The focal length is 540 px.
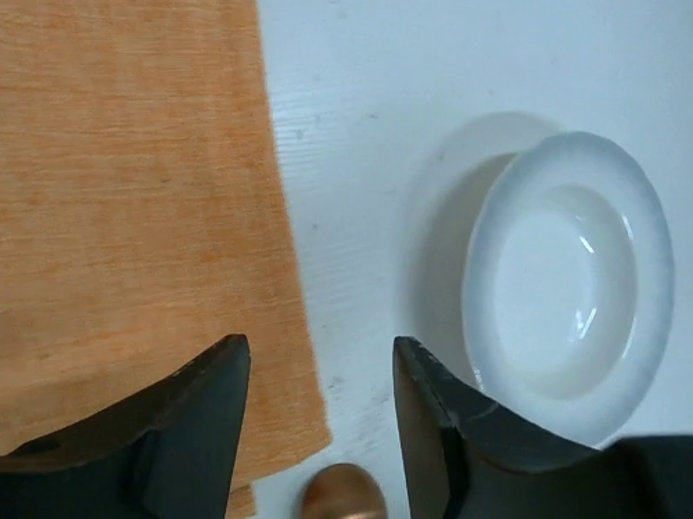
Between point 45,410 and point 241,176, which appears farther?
point 241,176

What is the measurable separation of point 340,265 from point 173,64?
11.4 centimetres

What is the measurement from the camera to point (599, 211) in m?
0.336

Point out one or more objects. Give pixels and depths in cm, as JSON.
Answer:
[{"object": "plate", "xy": [567, 289], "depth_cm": 34.2}]

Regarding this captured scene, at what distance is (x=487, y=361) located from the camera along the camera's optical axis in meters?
0.273

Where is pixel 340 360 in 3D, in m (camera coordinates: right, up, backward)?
(-0.003, -0.050, -0.266)

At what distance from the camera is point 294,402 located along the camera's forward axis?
0.235 meters

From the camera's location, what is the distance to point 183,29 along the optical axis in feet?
0.719

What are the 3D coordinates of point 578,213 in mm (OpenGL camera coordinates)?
(146, 29, -341)

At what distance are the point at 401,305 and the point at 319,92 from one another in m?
0.113

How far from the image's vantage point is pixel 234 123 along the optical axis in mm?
232

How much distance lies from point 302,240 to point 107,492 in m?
0.199

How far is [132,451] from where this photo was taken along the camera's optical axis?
6.9 centimetres

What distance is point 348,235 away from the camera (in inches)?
10.51

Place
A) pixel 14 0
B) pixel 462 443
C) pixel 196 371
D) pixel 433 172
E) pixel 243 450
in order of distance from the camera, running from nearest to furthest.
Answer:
1. pixel 462 443
2. pixel 196 371
3. pixel 14 0
4. pixel 243 450
5. pixel 433 172

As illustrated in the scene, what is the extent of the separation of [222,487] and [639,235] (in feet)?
1.017

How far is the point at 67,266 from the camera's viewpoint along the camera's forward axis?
8.01 inches

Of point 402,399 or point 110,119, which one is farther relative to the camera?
point 110,119
